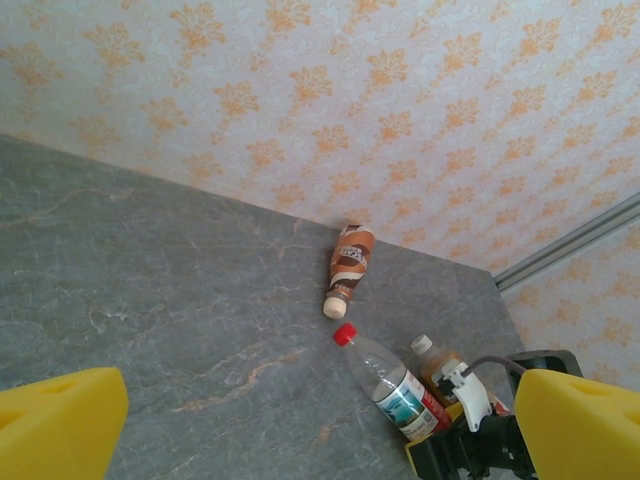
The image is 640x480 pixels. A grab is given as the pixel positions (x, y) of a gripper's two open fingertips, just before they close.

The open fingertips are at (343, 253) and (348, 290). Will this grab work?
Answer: No

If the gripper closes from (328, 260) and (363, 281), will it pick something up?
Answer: Yes

